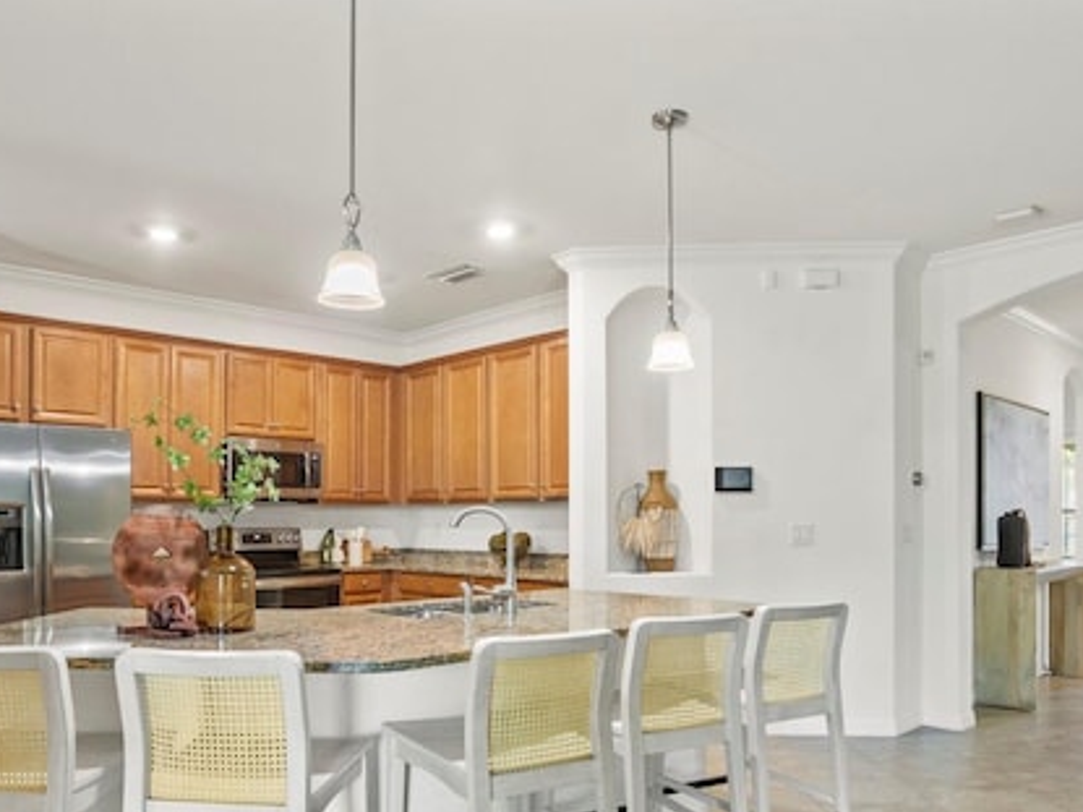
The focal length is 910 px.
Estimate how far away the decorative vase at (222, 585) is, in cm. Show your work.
Edges: (225, 524), (225, 633)
Physical size ≈ 29.2 cm
Apparent size = 633 − 524 = 109 px
Depth = focal length × physical size / apparent size = 910 × 29.2 / 109 = 243.8 cm
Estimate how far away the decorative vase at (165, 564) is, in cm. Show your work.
Edges: (148, 509), (148, 607)
Physical size ≈ 25.8 cm
Apparent size = 607 − 509 = 98 px
Depth = focal length × physical size / apparent size = 910 × 25.8 / 98 = 239.6 cm
